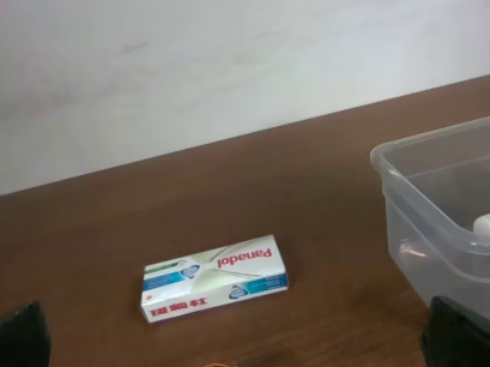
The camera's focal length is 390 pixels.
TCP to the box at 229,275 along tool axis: 7.4 inches
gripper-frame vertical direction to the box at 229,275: down
